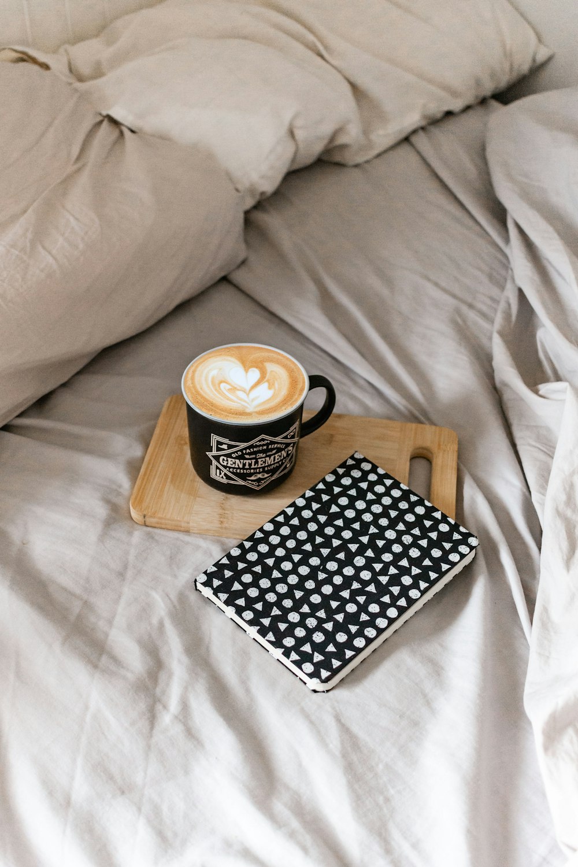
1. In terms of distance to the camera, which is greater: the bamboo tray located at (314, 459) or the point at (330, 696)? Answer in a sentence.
Given the bamboo tray located at (314, 459) and the point at (330, 696), the farther one from the lens is the bamboo tray located at (314, 459).
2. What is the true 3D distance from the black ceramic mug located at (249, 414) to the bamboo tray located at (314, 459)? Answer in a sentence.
As the crow flies, the black ceramic mug located at (249, 414) to the bamboo tray located at (314, 459) is 8.4cm.
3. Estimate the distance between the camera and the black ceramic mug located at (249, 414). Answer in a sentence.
Along the camera's viewing axis, the black ceramic mug located at (249, 414) is 75.0cm out.
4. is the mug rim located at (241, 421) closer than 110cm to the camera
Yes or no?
Yes.
